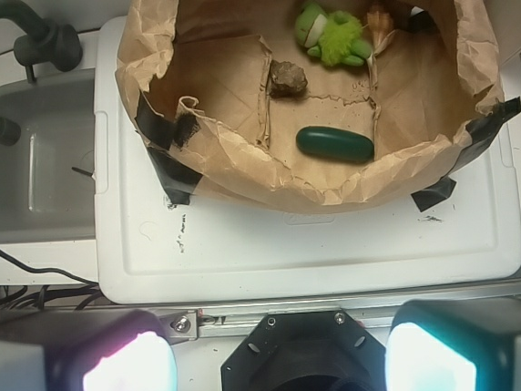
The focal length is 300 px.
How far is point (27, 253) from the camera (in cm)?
30.3
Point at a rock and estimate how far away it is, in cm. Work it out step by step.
Location: (287, 80)
Endpoints: (270, 78), (306, 80)
Size in pixels = √((306 - 270)² + (80 - 78)²) = 36 px
True size ≈ 3.5 cm
Depth = focal length × true size / size in pixels = 300 × 3.5 / 36 = 29.2 cm
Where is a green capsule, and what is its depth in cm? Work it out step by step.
Location: (334, 144)
Endpoints: (296, 138), (374, 151)
Size in pixels = √((374 - 296)² + (151 - 138)²) = 79 px
True size ≈ 7.3 cm
Depth = focal length × true size / size in pixels = 300 × 7.3 / 79 = 27.7 cm
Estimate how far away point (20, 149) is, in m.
0.313
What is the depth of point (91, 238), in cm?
30.1
